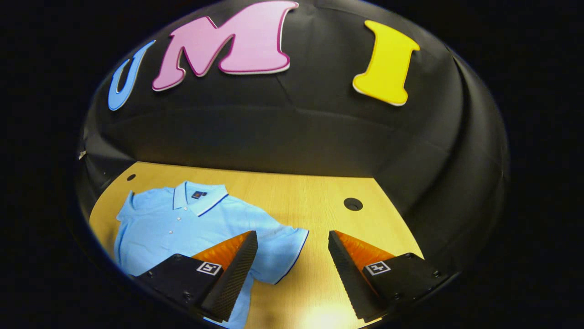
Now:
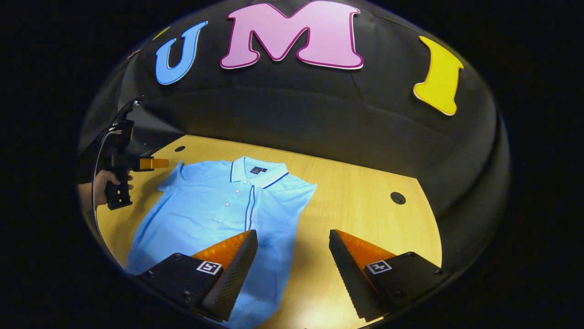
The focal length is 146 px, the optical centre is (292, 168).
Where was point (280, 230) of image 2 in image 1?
hidden
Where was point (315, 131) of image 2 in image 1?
[249, 146]
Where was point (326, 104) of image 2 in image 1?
[255, 115]
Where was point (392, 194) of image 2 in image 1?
[346, 201]
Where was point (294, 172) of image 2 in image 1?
[235, 192]
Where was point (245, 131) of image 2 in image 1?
[185, 154]
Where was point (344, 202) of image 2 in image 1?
[289, 218]
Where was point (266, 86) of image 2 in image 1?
[195, 104]
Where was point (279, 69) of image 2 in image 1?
[206, 84]
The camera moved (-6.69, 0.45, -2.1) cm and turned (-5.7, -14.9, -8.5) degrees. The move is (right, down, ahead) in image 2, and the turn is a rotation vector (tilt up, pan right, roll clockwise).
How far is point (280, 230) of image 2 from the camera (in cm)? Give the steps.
Same point in image 1: hidden, so can't triangulate
Depth by eye ≈ 25.1 cm
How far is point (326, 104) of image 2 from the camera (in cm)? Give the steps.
Same point in image 1: (255, 115)
Lens distortion: too large to triangulate
Depth by eye ≈ 32.6 cm
